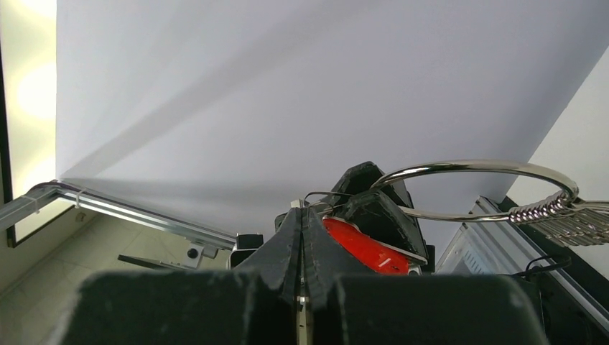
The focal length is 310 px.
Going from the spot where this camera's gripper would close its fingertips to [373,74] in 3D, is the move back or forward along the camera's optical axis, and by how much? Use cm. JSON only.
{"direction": "forward", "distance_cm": 42.7}

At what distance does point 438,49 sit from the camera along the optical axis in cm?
55.0

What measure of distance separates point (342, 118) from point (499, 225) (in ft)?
1.203

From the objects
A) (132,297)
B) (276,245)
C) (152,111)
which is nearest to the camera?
(132,297)

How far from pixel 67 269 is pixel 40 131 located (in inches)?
60.00

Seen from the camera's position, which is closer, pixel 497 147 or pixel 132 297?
pixel 132 297

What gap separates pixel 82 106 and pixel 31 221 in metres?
2.384

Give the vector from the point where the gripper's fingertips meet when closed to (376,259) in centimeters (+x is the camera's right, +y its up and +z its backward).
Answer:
(4.2, -3.0, -2.6)

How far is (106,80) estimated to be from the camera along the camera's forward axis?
60.9 centimetres

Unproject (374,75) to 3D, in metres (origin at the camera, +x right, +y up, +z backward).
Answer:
(0.130, 0.187, -0.577)

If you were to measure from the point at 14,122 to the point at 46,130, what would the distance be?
0.181 metres

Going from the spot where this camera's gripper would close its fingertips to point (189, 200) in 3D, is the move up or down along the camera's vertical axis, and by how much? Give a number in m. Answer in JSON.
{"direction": "down", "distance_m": 0.040}

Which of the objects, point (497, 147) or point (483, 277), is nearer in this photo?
point (483, 277)

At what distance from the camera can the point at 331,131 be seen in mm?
631

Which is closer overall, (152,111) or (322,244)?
(322,244)

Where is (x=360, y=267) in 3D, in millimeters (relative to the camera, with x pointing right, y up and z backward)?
(14, -24, -79)

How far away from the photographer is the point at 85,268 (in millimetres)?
2818

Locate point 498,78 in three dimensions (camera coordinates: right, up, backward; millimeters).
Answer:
(355, 177, -564)

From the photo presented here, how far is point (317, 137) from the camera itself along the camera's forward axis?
2.093 feet

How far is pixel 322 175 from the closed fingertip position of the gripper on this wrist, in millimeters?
527

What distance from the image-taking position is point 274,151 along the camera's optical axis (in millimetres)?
657

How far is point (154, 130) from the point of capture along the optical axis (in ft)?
2.134

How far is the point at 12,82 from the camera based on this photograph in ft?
5.587

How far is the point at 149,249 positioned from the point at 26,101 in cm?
190.8

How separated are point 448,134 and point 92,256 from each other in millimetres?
3372

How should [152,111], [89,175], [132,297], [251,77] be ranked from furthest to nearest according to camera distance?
1. [89,175]
2. [152,111]
3. [251,77]
4. [132,297]

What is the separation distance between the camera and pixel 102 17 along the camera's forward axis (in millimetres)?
558
